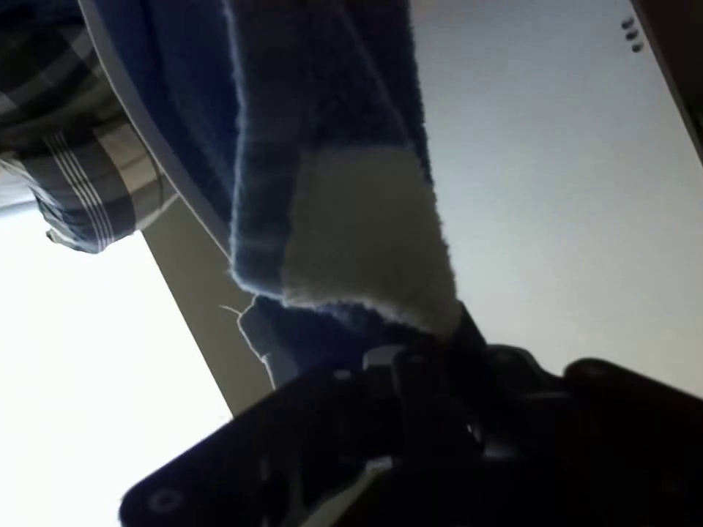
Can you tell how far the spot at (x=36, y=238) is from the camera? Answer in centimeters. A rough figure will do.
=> 159 centimeters
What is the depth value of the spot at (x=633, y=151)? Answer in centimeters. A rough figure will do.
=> 124 centimeters
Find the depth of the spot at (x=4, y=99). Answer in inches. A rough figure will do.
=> 38 inches
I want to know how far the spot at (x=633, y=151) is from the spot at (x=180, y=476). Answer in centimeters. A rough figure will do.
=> 136 centimeters
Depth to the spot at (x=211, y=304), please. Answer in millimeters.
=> 1921 millimeters
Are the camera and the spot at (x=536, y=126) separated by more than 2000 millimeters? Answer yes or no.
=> no
